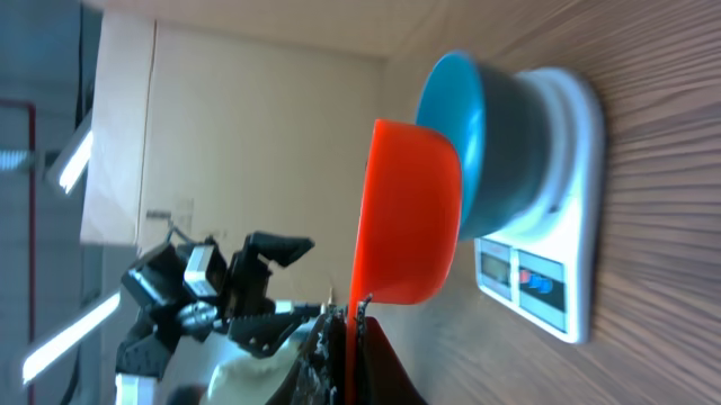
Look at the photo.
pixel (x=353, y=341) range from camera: 80 mm
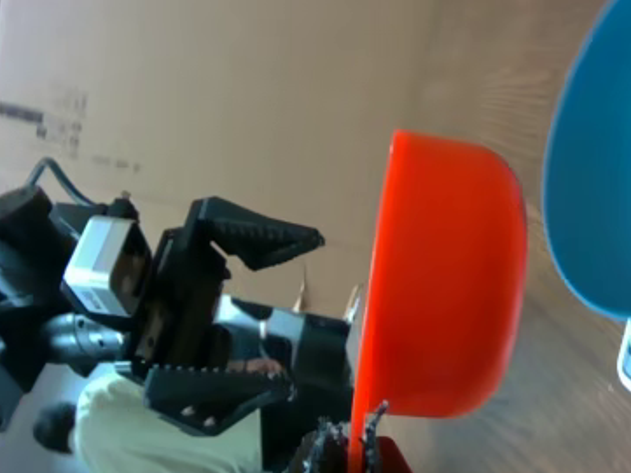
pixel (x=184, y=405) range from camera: 318 mm
